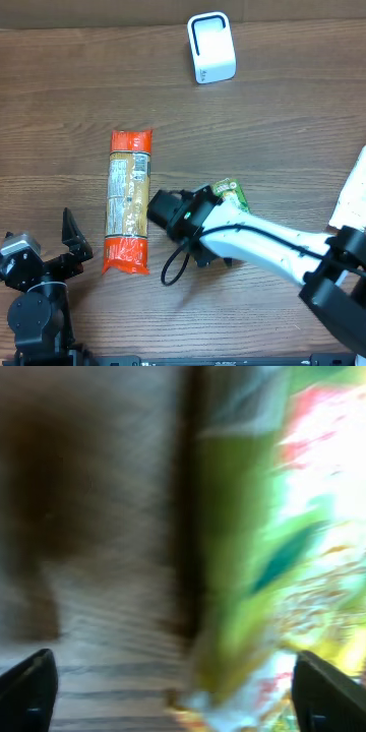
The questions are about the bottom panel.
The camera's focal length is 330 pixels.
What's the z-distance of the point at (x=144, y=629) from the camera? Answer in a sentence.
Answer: From the lens, the point at (x=144, y=629) is about 11.2cm away.
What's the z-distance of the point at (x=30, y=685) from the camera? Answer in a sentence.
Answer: From the lens, the point at (x=30, y=685) is about 7.7cm away.
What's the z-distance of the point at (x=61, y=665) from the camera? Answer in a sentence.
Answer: From the lens, the point at (x=61, y=665) is about 10.6cm away.
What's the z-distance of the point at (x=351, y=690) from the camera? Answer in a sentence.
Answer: From the lens, the point at (x=351, y=690) is about 7.0cm away.
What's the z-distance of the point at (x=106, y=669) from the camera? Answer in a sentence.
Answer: From the lens, the point at (x=106, y=669) is about 11.2cm away.
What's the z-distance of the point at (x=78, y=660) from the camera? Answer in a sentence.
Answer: From the lens, the point at (x=78, y=660) is about 10.8cm away.
